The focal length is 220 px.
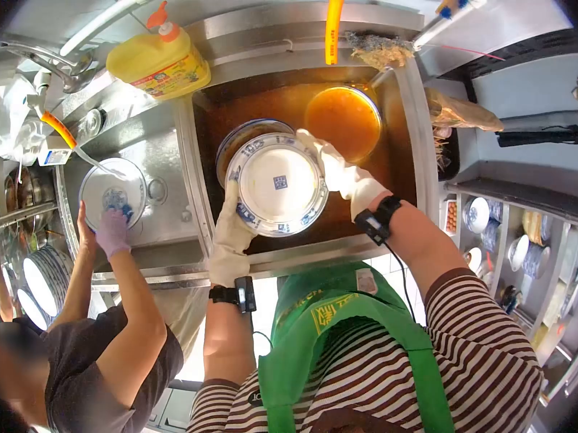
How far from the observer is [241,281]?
408 mm

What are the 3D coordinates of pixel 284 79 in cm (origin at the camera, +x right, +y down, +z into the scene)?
(-1.4, -38.4, 54.0)

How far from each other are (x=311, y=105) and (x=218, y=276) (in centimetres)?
50.4

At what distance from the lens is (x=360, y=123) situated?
59.1 cm

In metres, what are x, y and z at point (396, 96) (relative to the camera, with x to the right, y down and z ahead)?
(0.318, -0.358, 0.536)

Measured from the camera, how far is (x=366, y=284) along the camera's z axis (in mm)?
569

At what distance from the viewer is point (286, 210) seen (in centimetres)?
45.3

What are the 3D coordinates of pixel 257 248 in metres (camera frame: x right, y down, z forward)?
(-0.084, 0.085, 0.591)

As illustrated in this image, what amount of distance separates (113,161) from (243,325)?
0.636 meters

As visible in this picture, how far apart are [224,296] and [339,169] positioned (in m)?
0.348

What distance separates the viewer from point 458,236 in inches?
49.67

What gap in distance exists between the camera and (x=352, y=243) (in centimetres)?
63.3

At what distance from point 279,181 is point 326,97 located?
326 millimetres

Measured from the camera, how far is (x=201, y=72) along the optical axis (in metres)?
0.358

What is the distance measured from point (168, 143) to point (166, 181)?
5.41 inches

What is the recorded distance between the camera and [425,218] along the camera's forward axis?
350 mm

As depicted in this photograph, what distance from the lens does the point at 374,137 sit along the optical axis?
23.84 inches
